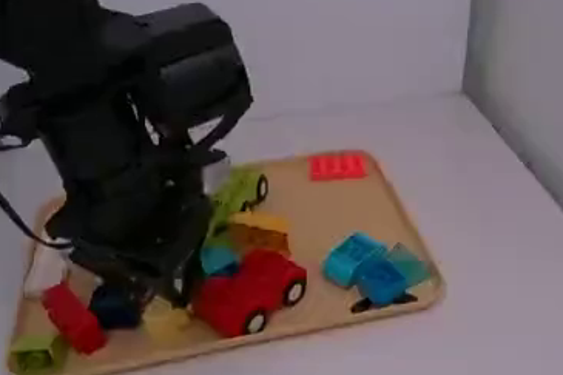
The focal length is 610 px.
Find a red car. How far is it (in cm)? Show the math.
Location: (249, 292)
Edges: (207, 322), (297, 264)
Span in the image = sqrt((297 - 207)^2 + (322 - 264)^2) = 107 px
True span ≈ 9.3 cm
Depth = focal length * true span / span in the image = 610 * 9.3 / 107 = 53.0 cm
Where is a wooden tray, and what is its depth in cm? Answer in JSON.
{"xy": [330, 213], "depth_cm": 65.2}
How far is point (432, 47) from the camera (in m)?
0.831
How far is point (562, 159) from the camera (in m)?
0.687
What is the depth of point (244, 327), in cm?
50.6
